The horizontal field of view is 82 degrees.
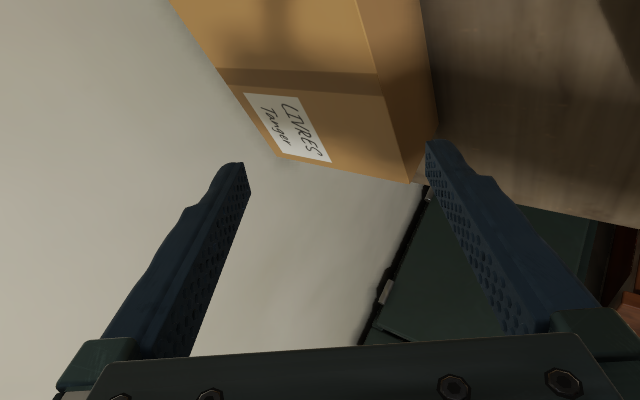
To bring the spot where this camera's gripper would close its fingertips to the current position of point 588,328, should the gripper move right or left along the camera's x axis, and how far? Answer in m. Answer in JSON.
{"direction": "right", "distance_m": 0.044}

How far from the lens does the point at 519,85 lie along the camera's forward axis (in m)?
0.296

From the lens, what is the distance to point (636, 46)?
9.20 inches

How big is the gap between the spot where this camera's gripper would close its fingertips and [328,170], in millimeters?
554

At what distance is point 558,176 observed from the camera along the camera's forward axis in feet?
1.174

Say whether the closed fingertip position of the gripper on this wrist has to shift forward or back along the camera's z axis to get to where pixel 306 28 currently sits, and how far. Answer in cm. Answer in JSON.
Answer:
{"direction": "forward", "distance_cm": 7.9}

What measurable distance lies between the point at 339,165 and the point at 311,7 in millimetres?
176

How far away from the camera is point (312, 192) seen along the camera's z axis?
2.270 ft

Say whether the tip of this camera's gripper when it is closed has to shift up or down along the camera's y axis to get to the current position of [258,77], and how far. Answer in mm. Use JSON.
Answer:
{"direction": "up", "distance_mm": 93}

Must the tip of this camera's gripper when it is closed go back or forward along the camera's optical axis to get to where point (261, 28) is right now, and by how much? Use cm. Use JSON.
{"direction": "forward", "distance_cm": 10.0}

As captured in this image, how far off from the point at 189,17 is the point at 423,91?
206mm

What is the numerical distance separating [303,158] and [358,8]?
0.209m

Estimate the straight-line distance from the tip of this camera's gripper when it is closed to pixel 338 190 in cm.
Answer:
60.1

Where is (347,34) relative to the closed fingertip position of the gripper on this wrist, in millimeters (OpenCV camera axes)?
(11, -91, 66)

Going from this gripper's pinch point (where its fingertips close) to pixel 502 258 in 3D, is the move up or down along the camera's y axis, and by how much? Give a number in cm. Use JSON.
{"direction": "down", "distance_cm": 2.9}

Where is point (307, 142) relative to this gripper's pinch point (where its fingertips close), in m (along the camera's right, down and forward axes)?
(-0.019, -0.044, 0.207)

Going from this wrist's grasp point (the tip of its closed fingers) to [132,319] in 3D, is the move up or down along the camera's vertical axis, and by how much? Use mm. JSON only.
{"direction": "down", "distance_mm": 43}

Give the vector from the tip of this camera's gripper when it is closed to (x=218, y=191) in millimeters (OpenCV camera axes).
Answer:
(-46, 11, -25)

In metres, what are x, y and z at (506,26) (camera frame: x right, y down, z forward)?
(0.134, -0.124, 0.263)

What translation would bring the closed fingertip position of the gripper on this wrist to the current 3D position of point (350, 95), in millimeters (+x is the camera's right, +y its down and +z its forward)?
(17, -66, 114)
